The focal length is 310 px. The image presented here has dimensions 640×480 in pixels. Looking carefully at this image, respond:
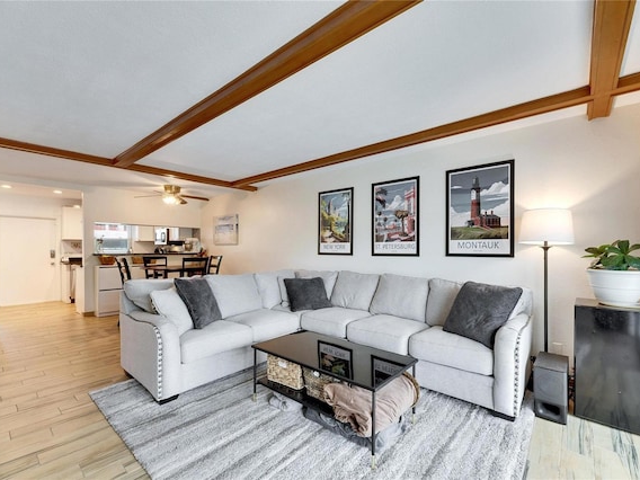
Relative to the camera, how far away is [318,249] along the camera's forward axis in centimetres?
484

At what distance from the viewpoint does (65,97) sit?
8.08 ft

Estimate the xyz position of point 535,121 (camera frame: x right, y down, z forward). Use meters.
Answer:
(2.01, -1.10, 2.78)

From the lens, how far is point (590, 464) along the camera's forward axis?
1.72 m

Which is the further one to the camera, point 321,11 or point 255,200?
point 255,200

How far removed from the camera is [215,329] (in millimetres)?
2855

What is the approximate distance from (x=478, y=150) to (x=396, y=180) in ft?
3.29

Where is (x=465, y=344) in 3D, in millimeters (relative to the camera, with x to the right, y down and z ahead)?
(1160, 824, 2396)

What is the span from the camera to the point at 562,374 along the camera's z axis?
212 centimetres

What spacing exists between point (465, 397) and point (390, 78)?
96.5 inches

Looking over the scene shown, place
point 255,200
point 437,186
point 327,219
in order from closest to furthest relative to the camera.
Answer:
point 437,186 → point 327,219 → point 255,200

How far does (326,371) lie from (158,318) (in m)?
1.57

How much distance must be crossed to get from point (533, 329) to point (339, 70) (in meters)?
2.84

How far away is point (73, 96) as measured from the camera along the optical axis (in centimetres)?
244

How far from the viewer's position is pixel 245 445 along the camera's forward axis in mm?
1961

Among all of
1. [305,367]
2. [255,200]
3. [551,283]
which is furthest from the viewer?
[255,200]

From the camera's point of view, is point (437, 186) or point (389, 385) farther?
point (437, 186)

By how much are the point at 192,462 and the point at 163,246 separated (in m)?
5.88

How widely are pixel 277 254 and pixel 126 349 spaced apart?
2883mm

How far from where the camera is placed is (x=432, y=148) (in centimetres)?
356

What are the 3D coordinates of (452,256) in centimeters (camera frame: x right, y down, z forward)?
(149, 18, 340)

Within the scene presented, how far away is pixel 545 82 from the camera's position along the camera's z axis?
6.97 ft

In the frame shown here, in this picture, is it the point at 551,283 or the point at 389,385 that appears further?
the point at 551,283
